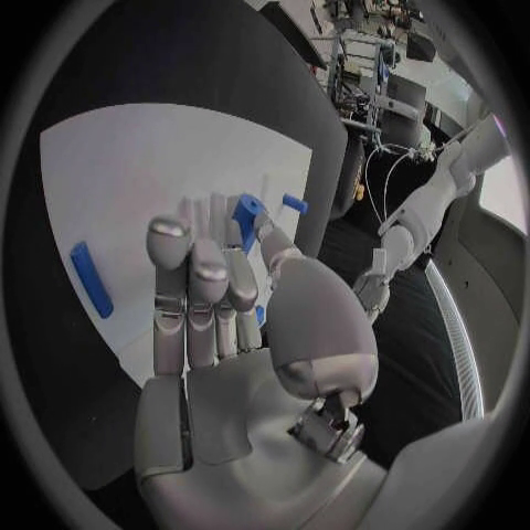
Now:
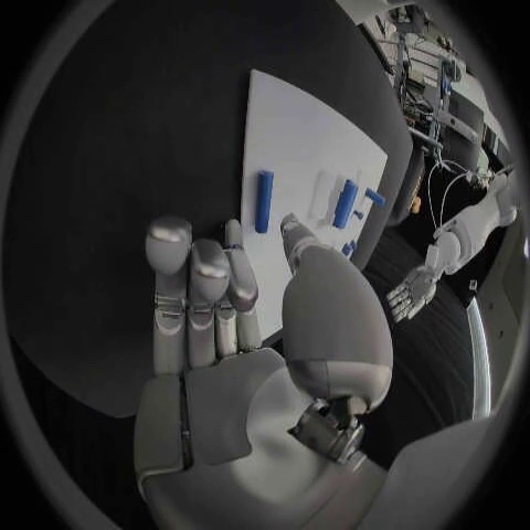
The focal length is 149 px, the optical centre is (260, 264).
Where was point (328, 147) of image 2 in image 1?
[186, 168]
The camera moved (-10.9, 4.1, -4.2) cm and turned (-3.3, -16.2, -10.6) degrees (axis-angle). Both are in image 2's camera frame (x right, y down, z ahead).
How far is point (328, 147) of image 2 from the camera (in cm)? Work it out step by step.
Same point in image 1: (186, 168)
Lens distortion: too large to triangulate
Depth ≈ 16.2 cm
